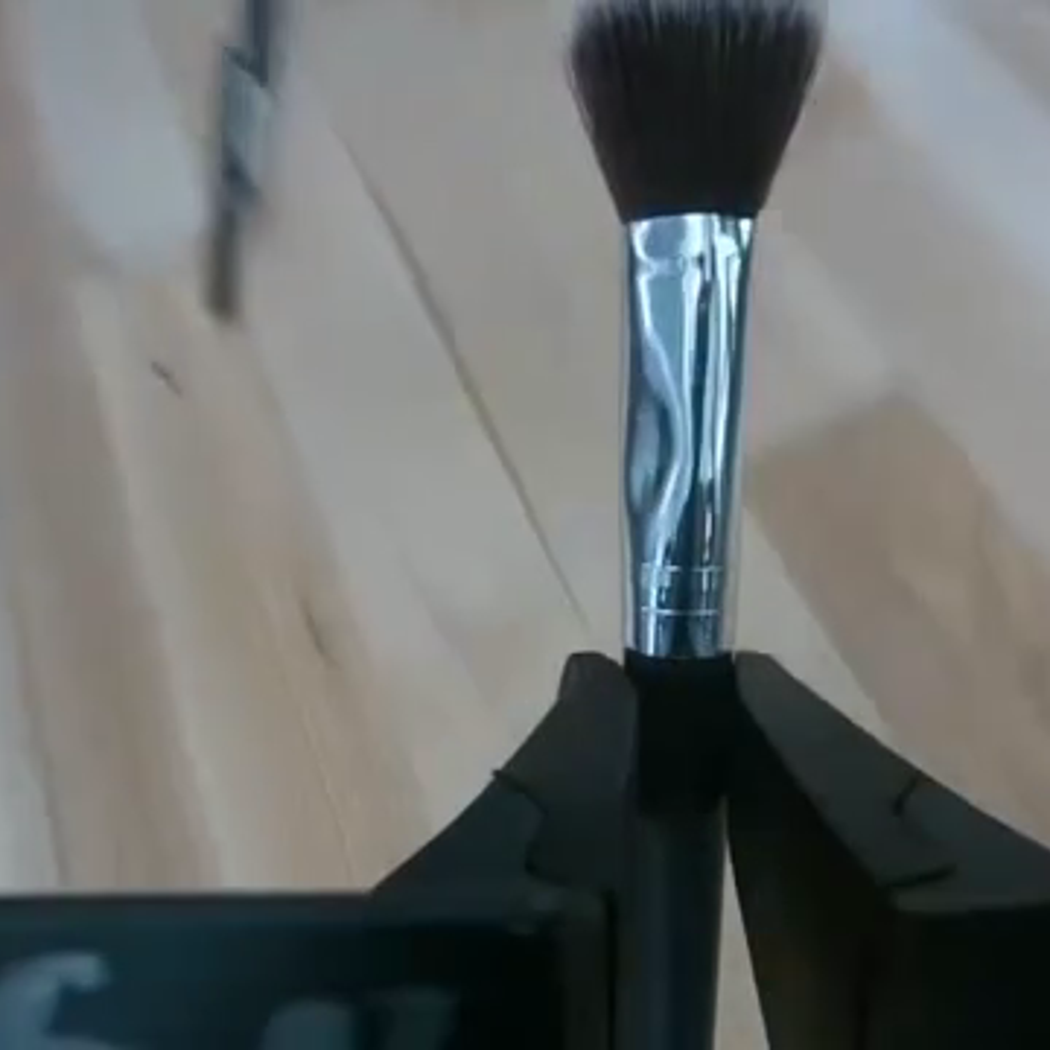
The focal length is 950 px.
[request] Give your best guess for how wide the silver ferrule is. Roughly is fine.
[reply] 1 centimeter
[request] How long is the silver ferrule physically?
[A] 15 centimeters
[B] 4 centimeters
[C] 10 centimeters
[D] 7 centimeters
[reply] B
[request] Range to the silver ferrule?
[A] 13 centimeters
[B] 6 centimeters
[C] 9 centimeters
[reply] C
